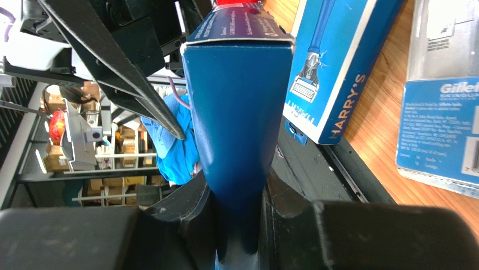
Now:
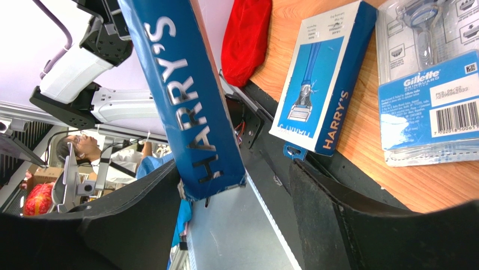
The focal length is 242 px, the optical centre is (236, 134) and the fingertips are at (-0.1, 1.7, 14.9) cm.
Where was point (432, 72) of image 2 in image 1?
out of view
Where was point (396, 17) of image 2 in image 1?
out of view
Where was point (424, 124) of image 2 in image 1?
[456, 152]
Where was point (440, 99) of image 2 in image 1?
out of view
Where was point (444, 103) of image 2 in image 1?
out of view
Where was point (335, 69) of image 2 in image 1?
[352, 45]
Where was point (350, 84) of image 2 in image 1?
[369, 66]
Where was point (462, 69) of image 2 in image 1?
out of view
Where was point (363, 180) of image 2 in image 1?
[369, 175]
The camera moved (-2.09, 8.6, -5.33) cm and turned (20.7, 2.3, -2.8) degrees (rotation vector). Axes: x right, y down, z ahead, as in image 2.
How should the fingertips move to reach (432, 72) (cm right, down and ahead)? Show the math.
Same point in image 1: out of view, so can't triangulate
Depth by eye ≈ 21.0 cm
Right of the camera ≈ 17.2 cm
Down from the camera ≈ -5.4 cm
From the fingertips = (right, down, depth) − fingertips = (17.2, -5.4, 21.0) − (-0.1, 1.7, 14.9) = (17.3, -7.1, 6.1) cm
If I closed now, would that point be between the fingertips? no
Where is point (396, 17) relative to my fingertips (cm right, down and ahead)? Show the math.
Same point in image 1: out of view, so can't triangulate
Depth by eye ≈ 26.6 cm
Right of the camera ≈ 17.9 cm
Down from the camera ≈ -13.0 cm
From the fingertips = (right, down, depth) − fingertips = (17.9, -13.0, 26.6) − (-0.1, 1.7, 14.9) = (18.0, -14.7, 11.7) cm
If I closed now, would that point be between the fingertips? no
